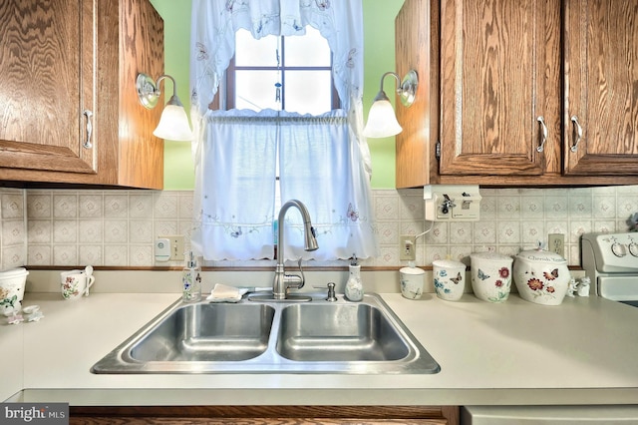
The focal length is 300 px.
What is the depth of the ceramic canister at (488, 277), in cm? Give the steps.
Opposite edges: (492, 252), (492, 302)
True size ≈ 20.3 cm
Apparent size = 302 - 252 = 50 px
Distance from the camera = focal length × true size / apparent size = 300 × 20.3 / 50 = 121.8 cm
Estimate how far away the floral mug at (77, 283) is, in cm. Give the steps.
Opposite edges: (60, 281), (94, 281)
True size ≈ 13.9 cm
Apparent size = 94 - 60 = 34 px
Distance from the camera = focal length × true size / apparent size = 300 × 13.9 / 34 = 122.6 cm
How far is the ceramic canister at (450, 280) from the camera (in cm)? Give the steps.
Opposite edges: (448, 259), (448, 301)
True size ≈ 17.2 cm
Apparent size = 301 - 259 = 42 px
Distance from the camera = focal length × true size / apparent size = 300 × 17.2 / 42 = 122.9 cm
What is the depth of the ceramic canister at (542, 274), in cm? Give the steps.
Opposite edges: (513, 277), (571, 277)
True size ≈ 23.0 cm
Apparent size = 571 - 513 = 58 px
Distance from the camera = focal length × true size / apparent size = 300 × 23.0 / 58 = 119.0 cm
